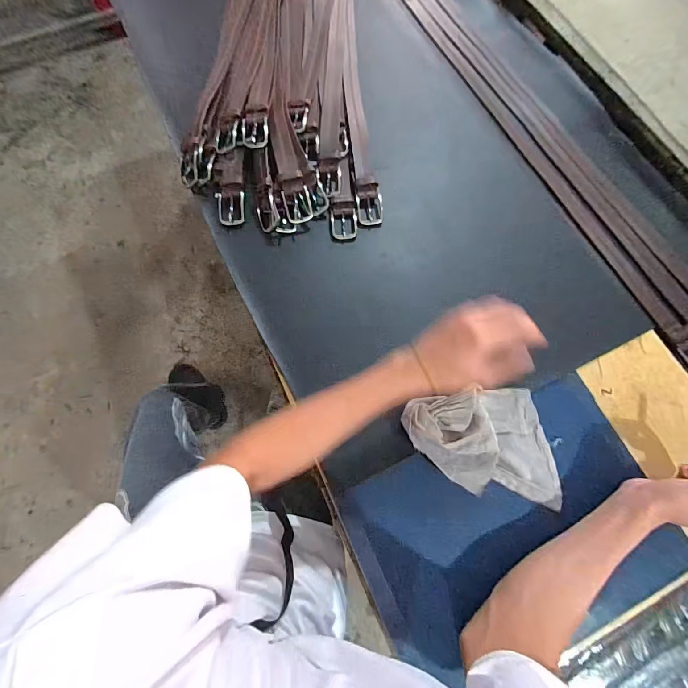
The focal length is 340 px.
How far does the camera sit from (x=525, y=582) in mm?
392

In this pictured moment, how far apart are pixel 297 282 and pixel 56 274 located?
59.97 inches

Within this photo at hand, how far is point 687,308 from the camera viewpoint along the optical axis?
55.1 cm

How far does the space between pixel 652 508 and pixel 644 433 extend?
129 millimetres

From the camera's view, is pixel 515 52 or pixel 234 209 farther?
pixel 515 52

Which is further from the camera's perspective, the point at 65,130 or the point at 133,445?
the point at 65,130

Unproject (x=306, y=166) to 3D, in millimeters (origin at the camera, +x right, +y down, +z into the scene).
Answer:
(-65, -308, 591)

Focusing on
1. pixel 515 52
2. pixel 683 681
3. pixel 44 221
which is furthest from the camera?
pixel 44 221

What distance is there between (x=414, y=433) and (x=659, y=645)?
0.388 metres

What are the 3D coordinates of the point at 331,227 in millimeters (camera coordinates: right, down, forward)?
(-21, -198, 579)

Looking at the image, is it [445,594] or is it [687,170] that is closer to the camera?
[445,594]

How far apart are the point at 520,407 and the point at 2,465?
174.7 centimetres

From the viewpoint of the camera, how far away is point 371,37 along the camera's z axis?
0.730 meters

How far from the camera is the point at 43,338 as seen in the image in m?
1.419

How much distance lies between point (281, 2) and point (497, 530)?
1088 millimetres

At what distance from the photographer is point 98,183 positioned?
1.604 meters

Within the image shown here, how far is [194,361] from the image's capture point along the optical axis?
1346mm

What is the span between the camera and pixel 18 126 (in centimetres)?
184.4

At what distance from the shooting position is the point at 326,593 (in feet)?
1.472

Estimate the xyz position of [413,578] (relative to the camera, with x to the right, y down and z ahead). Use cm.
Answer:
(8.9, 29.9, 43.3)

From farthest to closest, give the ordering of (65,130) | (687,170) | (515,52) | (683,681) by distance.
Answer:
(65,130) → (515,52) → (687,170) → (683,681)

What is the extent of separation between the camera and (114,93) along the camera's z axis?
5.853 feet

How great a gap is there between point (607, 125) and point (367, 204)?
1.752ft
